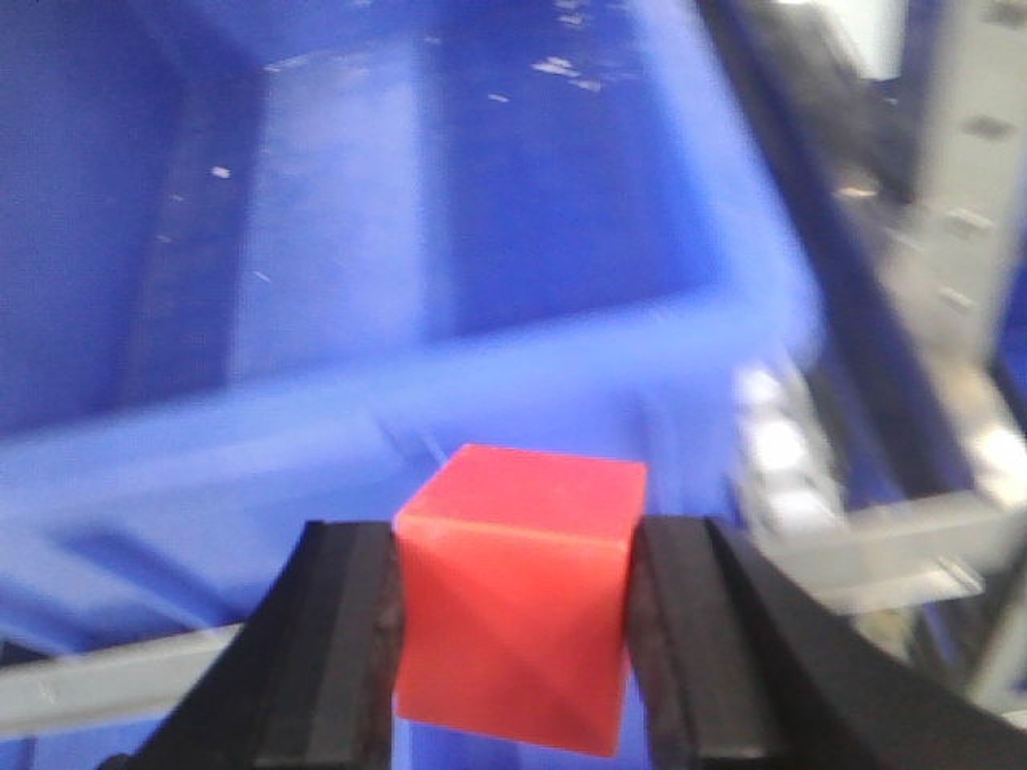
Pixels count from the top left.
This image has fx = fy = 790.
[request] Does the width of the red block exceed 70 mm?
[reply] Nope.
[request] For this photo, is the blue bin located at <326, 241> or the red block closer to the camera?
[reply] It looks like the red block is nearer.
